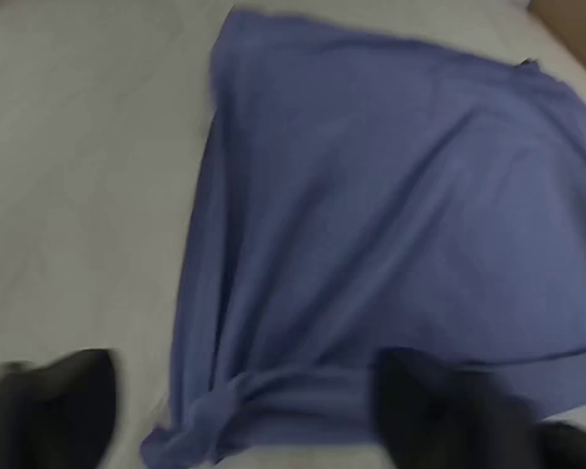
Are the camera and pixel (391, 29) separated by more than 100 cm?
nope
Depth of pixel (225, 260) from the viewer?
Looks like 20.7 cm.
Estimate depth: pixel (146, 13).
That's 35.8 cm.
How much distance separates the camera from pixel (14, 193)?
19.7 cm from the camera.
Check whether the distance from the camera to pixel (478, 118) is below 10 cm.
nope
